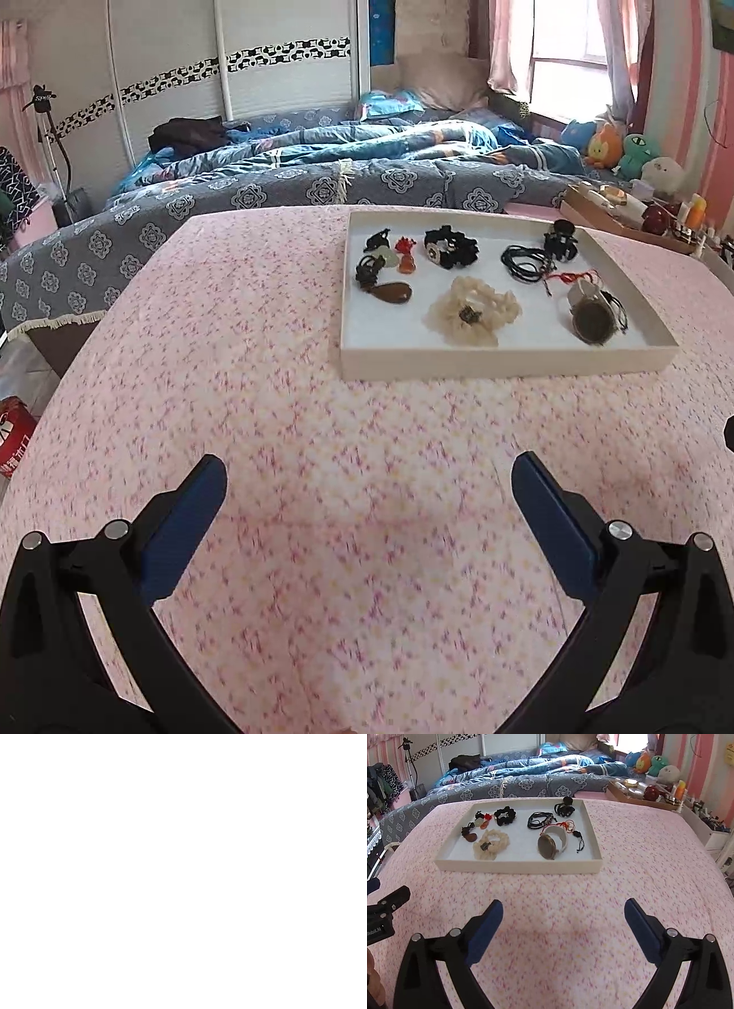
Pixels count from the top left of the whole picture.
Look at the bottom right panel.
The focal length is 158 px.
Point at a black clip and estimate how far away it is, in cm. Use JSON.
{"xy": [564, 807], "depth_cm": 39.5}
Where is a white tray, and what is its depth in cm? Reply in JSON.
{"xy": [516, 867], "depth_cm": 25.6}
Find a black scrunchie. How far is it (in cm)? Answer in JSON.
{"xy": [505, 816], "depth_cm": 40.5}
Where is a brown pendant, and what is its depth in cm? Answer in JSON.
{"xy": [471, 838], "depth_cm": 32.9}
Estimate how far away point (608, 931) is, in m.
0.201
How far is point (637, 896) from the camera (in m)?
0.244
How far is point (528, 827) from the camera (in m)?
0.364
